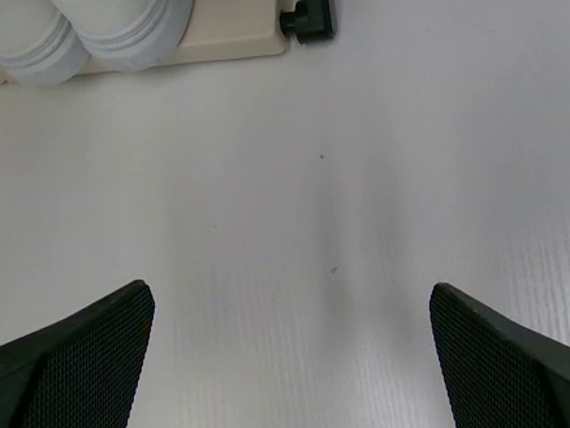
(1) What is the true 3D distance from the spot at pixel <301, 362> to the spot at pixel <224, 165>? Tell me briefly.
Solution: Roughly 0.135 m.
(2) which is deeper the spot at pixel <219, 77> or the spot at pixel <515, 388>
Answer in a sentence.
Solution: The spot at pixel <219, 77> is deeper.
(3) What is the distance between the camera and the spot at pixel <318, 89>? Answer in a sentence.
Solution: It's 0.326 m away.
(4) How much distance separates the camera from the spot at pixel <206, 108>? Tell me briefly.
Solution: Looks like 0.348 m.
(5) I'm trying to figure out if the spot at pixel <505, 338> or the spot at pixel <301, 362> is closer to the camera. Which? Answer in a sentence.
Solution: That would be the spot at pixel <505, 338>.
